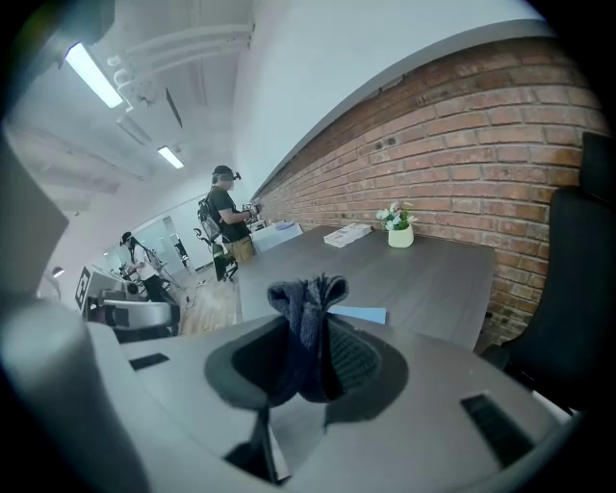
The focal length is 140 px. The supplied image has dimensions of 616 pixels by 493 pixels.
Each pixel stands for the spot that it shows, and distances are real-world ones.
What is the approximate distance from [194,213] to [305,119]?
456.7cm

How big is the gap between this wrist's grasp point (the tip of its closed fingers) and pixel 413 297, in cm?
36.9

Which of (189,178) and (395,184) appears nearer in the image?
(395,184)

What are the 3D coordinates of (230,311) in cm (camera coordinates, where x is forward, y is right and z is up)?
(179.1, -106.5, -95.5)

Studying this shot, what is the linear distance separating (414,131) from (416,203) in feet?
0.997

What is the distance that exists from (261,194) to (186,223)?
2.801 m

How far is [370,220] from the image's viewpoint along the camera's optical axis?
2.723ft

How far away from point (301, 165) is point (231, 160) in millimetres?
3821

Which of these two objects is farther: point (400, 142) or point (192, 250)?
point (192, 250)

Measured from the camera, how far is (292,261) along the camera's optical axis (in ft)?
2.601

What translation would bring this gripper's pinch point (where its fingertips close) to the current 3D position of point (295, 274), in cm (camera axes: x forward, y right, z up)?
(54.2, -4.6, -9.0)

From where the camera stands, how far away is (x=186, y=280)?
3.503m

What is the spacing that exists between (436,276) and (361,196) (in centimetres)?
60.6

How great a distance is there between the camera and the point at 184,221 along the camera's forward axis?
12.040 ft

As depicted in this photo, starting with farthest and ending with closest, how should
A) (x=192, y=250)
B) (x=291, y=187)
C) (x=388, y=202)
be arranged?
(x=192, y=250)
(x=291, y=187)
(x=388, y=202)

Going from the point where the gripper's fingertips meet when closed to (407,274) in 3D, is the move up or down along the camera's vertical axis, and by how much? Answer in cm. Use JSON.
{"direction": "down", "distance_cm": 4.7}

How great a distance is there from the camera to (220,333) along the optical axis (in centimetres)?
6.4

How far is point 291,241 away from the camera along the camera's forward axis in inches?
45.81

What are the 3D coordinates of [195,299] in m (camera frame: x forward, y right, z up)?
(2.341, -2.173, -1.112)

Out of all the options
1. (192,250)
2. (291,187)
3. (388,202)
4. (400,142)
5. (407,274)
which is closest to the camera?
(407,274)

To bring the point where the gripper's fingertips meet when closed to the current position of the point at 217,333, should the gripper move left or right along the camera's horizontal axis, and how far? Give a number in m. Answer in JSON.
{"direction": "left", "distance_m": 0.040}

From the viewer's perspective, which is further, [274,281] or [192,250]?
[192,250]

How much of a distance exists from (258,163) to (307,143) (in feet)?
3.695

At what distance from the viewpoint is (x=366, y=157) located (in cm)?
66.0

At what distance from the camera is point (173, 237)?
3.646 metres

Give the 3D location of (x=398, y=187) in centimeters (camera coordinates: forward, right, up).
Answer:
(58.5, 43.0, 26.2)

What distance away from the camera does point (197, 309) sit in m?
2.003
